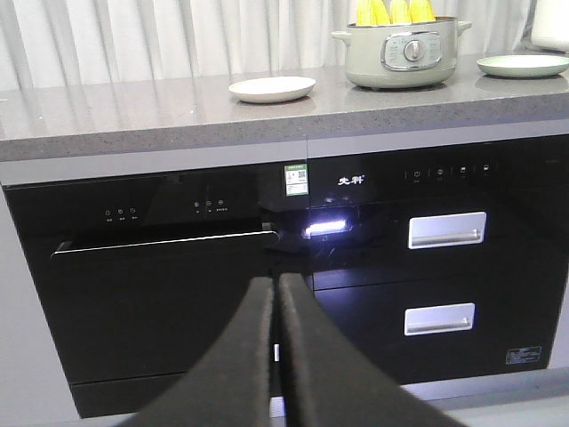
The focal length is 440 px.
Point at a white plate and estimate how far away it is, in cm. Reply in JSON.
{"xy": [276, 93], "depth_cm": 90.5}
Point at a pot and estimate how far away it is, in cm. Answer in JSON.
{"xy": [397, 55], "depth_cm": 89.3}
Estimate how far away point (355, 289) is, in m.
0.993
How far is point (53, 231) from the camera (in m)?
0.880
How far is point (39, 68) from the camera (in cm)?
136.8
